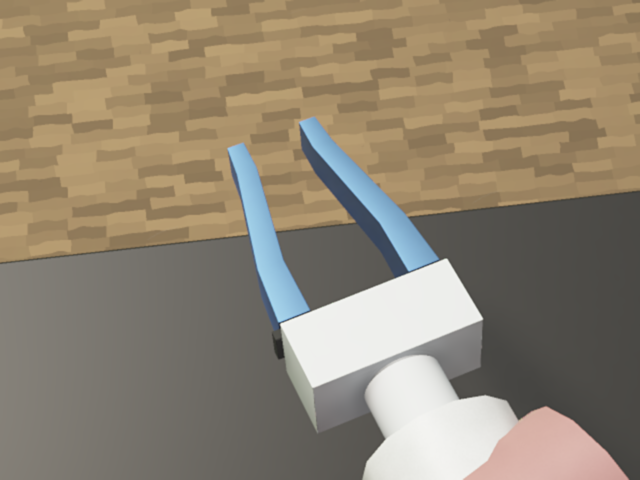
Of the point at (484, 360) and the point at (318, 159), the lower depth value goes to the point at (318, 159).
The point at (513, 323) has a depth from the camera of 1062 millimeters.
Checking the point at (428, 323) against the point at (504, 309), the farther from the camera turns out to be the point at (504, 309).
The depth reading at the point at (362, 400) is 800 millimeters.
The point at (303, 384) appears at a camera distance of 793 millimeters.
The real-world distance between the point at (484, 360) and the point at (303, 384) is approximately 283 millimeters.
